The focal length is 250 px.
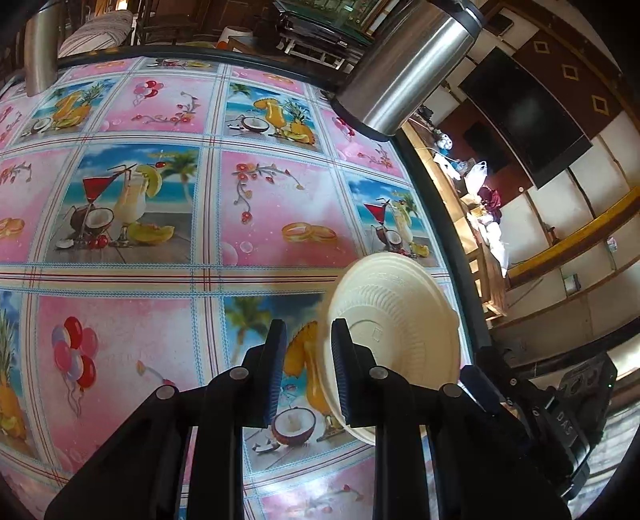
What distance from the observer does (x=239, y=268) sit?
0.176 meters

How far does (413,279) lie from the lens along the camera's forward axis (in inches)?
7.78

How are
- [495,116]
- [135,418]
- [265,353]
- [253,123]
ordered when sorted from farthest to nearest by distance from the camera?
[495,116], [253,123], [265,353], [135,418]

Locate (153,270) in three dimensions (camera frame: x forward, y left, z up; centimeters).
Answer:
(14.5, 10.4, -0.5)

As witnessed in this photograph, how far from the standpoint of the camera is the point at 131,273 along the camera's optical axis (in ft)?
0.446

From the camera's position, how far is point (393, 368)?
19.4 centimetres

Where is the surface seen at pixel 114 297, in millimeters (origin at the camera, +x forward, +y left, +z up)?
(124, 126, -23)

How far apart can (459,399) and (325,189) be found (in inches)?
9.15

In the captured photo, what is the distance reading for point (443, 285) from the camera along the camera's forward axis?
0.938 ft

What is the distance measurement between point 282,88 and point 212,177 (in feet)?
0.769

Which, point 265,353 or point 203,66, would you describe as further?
point 203,66

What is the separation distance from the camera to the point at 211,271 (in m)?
0.164

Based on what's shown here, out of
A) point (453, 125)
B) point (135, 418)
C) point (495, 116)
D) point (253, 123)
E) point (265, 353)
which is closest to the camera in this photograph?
point (135, 418)

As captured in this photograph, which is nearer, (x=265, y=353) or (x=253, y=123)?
(x=265, y=353)

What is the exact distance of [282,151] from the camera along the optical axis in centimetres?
25.1

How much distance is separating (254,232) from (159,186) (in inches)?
3.59

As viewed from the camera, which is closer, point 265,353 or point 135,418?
point 135,418

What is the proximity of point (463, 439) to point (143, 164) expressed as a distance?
26.2 cm

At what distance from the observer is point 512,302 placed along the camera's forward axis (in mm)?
1451

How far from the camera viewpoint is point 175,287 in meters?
0.148

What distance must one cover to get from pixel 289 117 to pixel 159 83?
188 mm

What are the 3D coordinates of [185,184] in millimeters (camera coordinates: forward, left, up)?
(182, 103, 65)

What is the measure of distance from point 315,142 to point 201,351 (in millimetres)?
265
